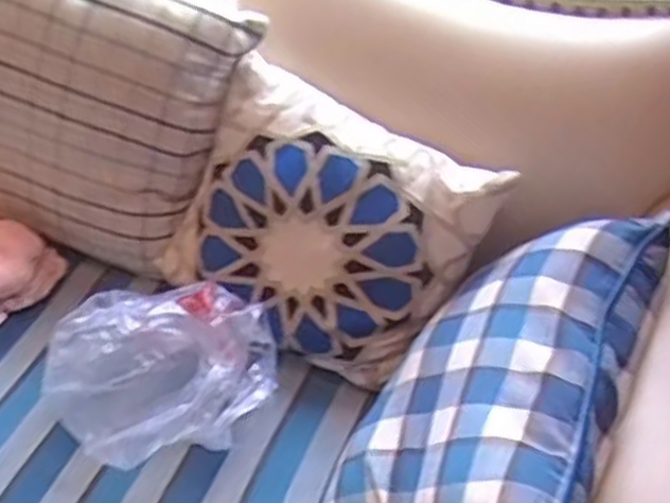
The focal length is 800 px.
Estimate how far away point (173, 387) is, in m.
0.94
